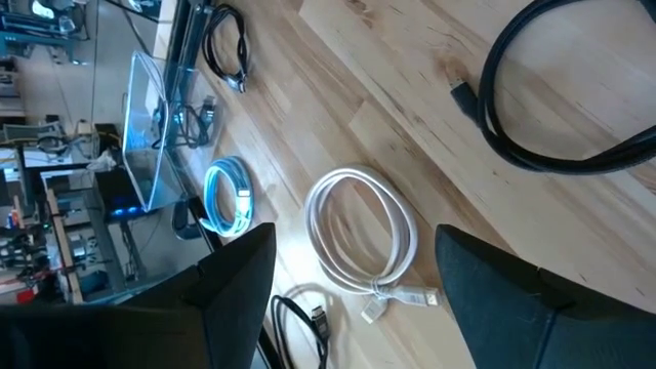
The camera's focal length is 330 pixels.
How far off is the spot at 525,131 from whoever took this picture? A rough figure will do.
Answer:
about 24 centimetres
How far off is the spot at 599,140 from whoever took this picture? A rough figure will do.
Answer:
about 21 centimetres
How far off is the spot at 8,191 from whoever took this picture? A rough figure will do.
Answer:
about 323 centimetres
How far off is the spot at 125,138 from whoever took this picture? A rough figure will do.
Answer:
about 62 centimetres
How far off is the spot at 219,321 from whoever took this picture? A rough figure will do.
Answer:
about 6 centimetres
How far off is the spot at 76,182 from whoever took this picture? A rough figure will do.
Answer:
about 362 centimetres
